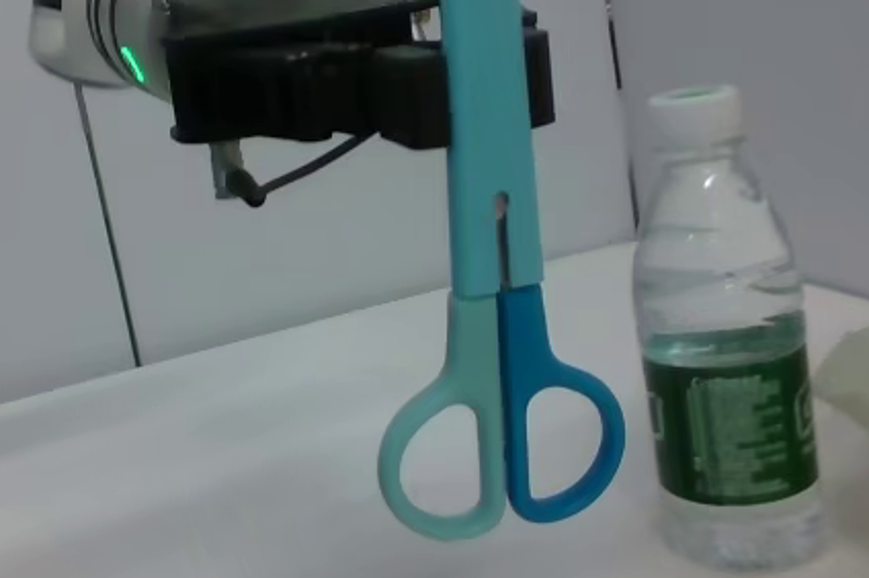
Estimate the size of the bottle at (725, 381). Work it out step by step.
Physical size ≈ 17.7 cm
Edges: (699, 88), (743, 567)
Size in pixels = √((743 - 699)² + (567 - 88)²) = 481 px
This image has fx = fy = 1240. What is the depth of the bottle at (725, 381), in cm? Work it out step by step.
Depth = focal length × physical size / size in pixels = 1240 × 17.7 / 481 = 45.6 cm
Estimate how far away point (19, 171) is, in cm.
85.1
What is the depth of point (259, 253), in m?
0.903
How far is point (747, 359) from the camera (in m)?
0.444
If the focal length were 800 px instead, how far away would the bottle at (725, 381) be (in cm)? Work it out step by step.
Depth = focal length × physical size / size in pixels = 800 × 17.7 / 481 = 29.4 cm
